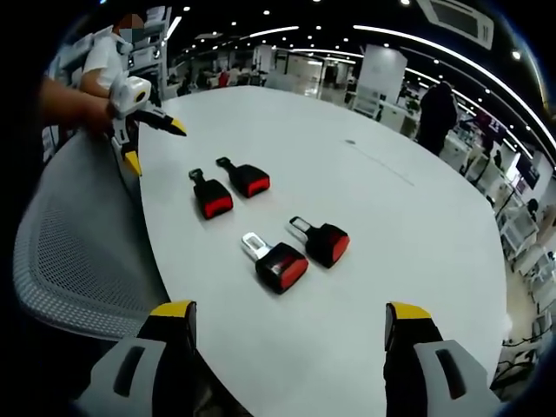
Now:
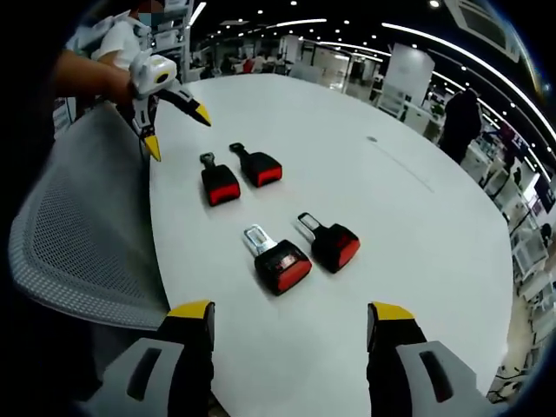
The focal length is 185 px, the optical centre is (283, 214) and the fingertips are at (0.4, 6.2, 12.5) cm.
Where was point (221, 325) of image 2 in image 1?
[228, 328]
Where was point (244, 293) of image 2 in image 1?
[247, 295]
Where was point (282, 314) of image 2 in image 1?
[285, 312]
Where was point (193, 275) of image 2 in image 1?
[196, 284]
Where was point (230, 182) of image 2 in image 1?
[223, 195]
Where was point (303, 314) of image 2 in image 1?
[304, 311]
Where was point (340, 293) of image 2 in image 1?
[336, 286]
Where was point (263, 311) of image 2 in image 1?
[267, 311]
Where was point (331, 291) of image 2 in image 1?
[328, 286]
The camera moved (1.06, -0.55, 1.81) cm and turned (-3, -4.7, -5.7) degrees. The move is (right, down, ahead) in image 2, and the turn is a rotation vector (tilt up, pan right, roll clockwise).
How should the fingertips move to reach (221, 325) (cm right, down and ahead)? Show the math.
In image 1: (228, 328)
Lens distortion: large, but it mostly cancels out here
With the camera's turn undone = (228, 328) rotated by (3, 4.7, 5.7) degrees = (236, 308)
Shift in y = 308 − 325 = -17 px
Pixels from centre = 308 − 214 = 94 px
Depth = (focal length × move down − pixels from centre × move ahead) / shift = (185 × (-0.55) − 94 × 1.81) / (-17) = (-101.75 − 170.14) / (-17) = -271.89 / (-17) = 16.0 cm
Right of the camera ≈ -6.5 cm
Down from the camera ≈ 11.6 cm
From the fingertips = (right, down, depth) − fingertips = (-6.5, 11.6, 16.0) − (0.4, 6.2, 12.5) = (-6.9, 5.4, 3.5) cm
Is that point where the fingertips would close? no
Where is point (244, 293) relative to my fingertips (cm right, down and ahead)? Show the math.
In image 1: (247, 295)
Lens distortion: too large to triangulate
Depth by eye ≈ 19.0 cm
Right of the camera ≈ -4.3 cm
Down from the camera ≈ 8.8 cm
From the fingertips = (right, down, depth) − fingertips = (-4.3, 8.8, 19.0) − (0.4, 6.2, 12.5) = (-4.7, 2.6, 6.5) cm
Is that point where the fingertips would close? no
